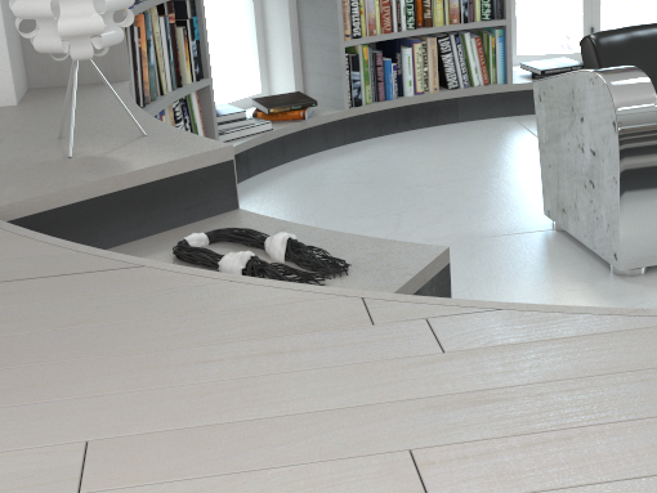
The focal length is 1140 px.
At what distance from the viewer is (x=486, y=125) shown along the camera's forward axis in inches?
229

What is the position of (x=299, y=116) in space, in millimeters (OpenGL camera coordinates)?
(-137, 620, -5428)

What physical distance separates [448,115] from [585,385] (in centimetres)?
446

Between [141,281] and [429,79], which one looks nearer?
[141,281]

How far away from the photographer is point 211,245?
2.74 metres

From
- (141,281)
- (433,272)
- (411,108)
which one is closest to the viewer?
(141,281)

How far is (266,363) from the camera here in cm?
167

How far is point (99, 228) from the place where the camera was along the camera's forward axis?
8.99ft

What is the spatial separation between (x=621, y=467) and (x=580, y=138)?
8.69 feet

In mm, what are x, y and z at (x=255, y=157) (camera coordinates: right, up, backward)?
(-332, 407, -5228)

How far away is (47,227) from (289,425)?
1.33m

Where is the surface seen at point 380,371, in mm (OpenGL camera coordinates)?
(74, -177, -1620)

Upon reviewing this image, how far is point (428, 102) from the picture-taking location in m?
5.84

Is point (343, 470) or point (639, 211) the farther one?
point (639, 211)

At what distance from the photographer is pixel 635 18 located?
1228 inches

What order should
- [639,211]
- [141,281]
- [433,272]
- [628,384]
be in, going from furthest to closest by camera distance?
[639,211], [433,272], [141,281], [628,384]

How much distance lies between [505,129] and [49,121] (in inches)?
115

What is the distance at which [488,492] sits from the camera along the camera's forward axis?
4.27 ft

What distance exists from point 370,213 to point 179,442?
3163 mm

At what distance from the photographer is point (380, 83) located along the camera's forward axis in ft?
18.7

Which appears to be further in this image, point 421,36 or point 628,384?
point 421,36

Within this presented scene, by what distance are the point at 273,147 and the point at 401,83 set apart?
863 millimetres

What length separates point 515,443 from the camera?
1.40 meters
